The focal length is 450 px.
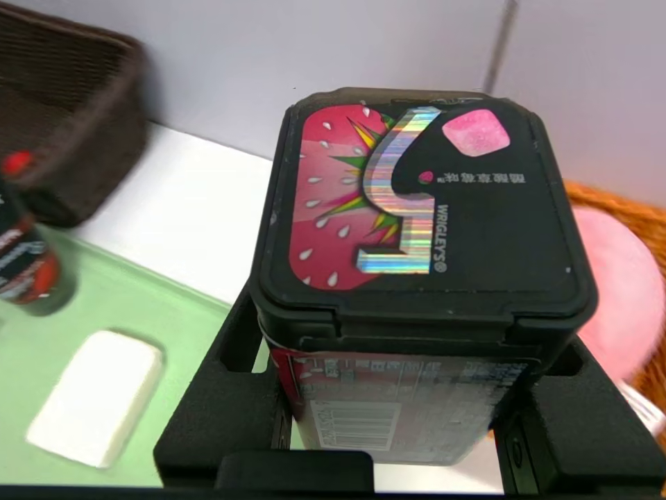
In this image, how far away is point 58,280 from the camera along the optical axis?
0.38 metres

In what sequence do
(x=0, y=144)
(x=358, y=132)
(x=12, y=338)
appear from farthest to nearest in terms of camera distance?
(x=0, y=144) → (x=12, y=338) → (x=358, y=132)

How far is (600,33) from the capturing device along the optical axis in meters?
0.25

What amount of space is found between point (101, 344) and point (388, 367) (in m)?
0.32

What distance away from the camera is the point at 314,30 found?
0.33 m

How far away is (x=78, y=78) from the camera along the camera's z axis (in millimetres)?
471

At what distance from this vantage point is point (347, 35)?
32.3 cm

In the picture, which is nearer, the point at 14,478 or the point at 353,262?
the point at 353,262

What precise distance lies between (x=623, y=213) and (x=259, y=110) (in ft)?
1.04

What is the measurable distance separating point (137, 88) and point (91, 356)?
249 mm

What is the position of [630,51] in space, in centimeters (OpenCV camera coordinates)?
(16.9, -11.2, 25.2)

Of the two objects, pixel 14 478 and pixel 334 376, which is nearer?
pixel 334 376

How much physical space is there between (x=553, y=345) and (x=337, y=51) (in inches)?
12.46

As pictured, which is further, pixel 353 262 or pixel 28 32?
pixel 28 32

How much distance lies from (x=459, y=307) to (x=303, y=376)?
30 millimetres

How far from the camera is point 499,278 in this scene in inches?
2.54

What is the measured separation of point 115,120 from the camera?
1.381 feet

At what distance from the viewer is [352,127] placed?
0.09 m

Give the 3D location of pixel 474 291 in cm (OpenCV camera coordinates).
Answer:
(2.0, 0.6, 6.4)

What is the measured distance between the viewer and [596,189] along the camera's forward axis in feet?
1.09

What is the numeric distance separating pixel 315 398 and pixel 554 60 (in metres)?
0.28

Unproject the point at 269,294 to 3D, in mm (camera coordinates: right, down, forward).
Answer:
(-9, 6, 64)

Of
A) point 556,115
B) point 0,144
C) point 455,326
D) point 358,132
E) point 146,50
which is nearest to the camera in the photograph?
point 455,326
